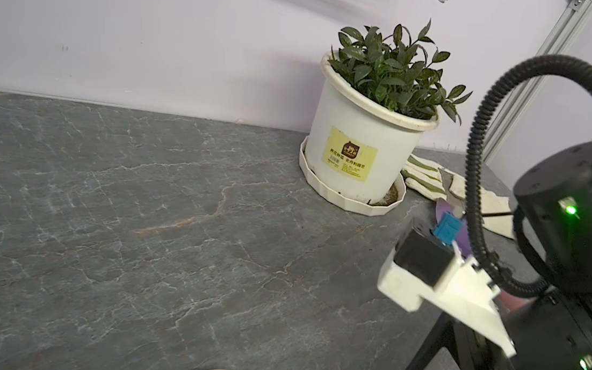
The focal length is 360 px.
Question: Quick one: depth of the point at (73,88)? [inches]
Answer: 19.9

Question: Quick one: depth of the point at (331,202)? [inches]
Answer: 19.0

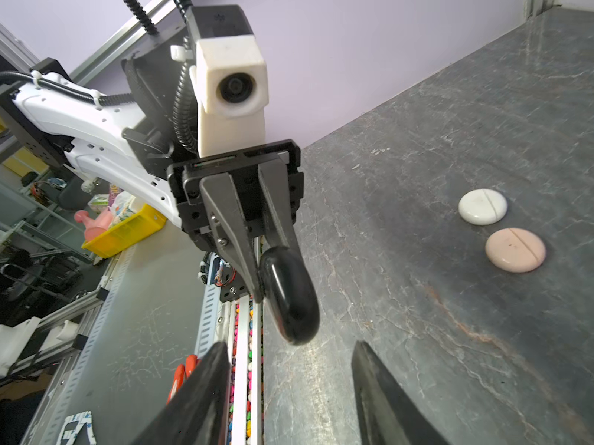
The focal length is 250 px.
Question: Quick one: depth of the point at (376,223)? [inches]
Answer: 16.2

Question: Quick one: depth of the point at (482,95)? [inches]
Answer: 18.4

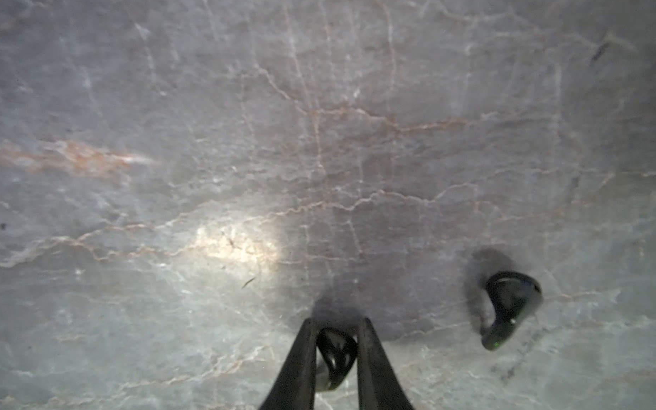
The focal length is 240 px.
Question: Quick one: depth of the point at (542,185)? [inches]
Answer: 3.0

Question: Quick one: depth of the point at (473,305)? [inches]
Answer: 3.6

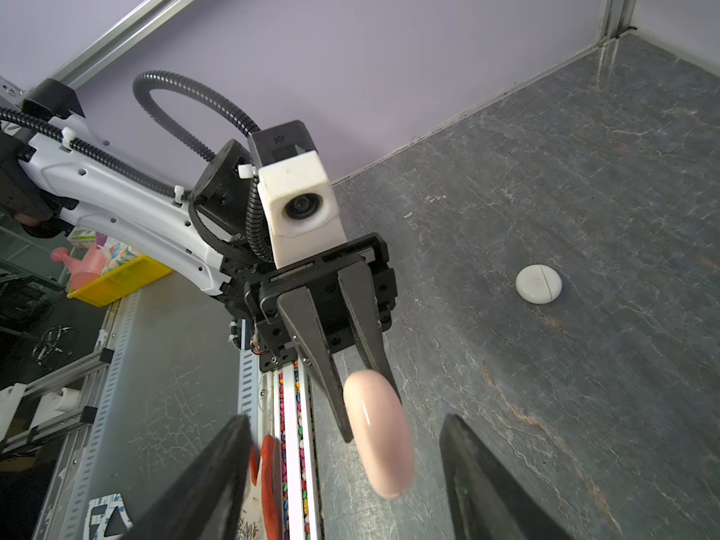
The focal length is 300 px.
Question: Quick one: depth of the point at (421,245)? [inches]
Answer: 20.3

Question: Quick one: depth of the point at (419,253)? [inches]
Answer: 20.1

